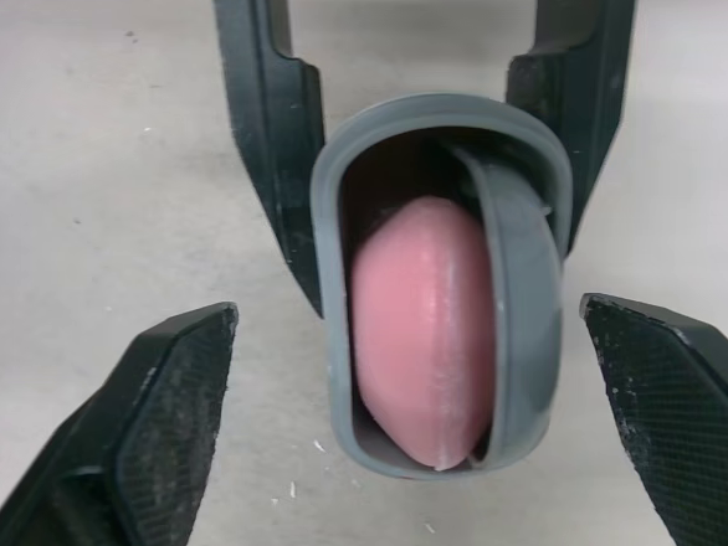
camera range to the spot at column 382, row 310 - 77 mm.
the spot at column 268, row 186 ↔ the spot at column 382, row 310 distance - 31 mm.
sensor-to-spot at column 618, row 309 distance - 86 mm.
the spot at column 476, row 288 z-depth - 73 mm.
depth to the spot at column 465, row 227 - 76 mm.
